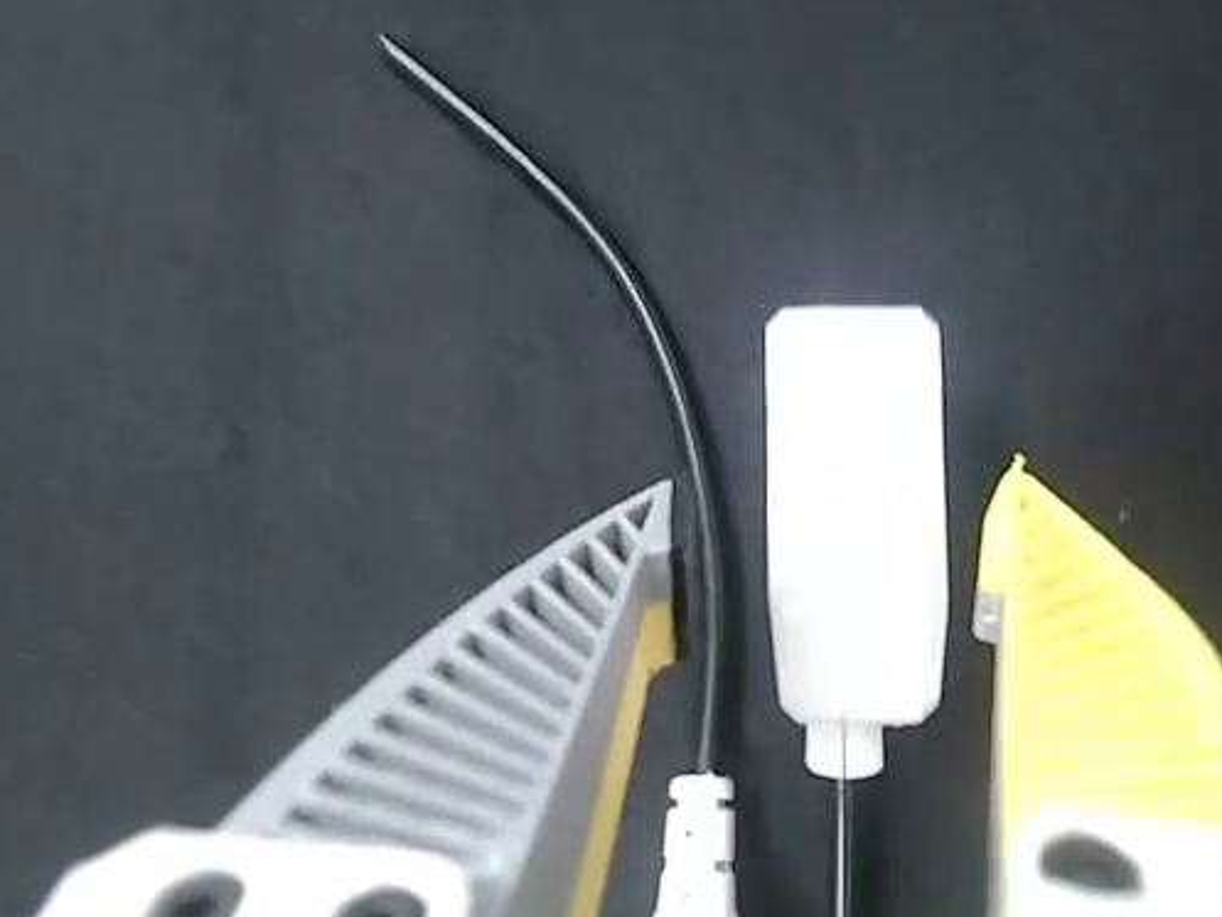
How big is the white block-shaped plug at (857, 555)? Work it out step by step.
Physical size: about 5.2 cm
Edge pixels: (854, 307), (861, 777)
Apparent size = sqrt((861 - 854)^2 + (777 - 307)^2) = 470 px
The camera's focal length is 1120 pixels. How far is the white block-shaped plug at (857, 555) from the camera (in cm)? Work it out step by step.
Depth = focal length * physical size / apparent size = 1120 * 5.2 / 470 = 12.4 cm
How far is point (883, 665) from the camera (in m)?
0.120
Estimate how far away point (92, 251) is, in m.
0.161
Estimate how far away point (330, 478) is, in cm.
15.2
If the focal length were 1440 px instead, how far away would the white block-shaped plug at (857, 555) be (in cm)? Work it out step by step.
Depth = focal length * physical size / apparent size = 1440 * 5.2 / 470 = 15.9 cm
